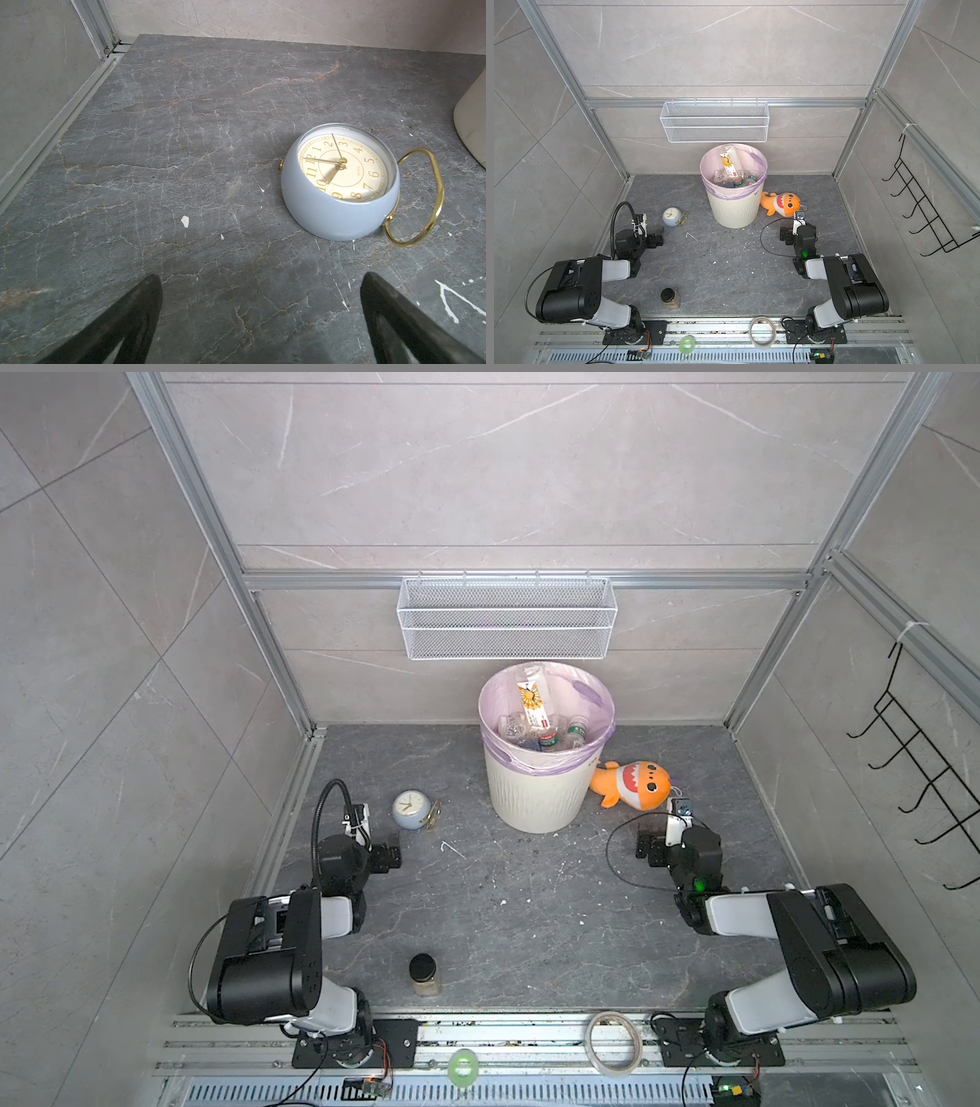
How far off is pixel (409, 225) from whoever took this picture, in millimeters? No need to be exact. Digits only.
167
Depth reading at the clock at pixel (340, 183), in millimeters? No need to be exact. Digits only.
140
Which is farther away in this picture, pixel (430, 182) or pixel (336, 196)?
pixel (430, 182)
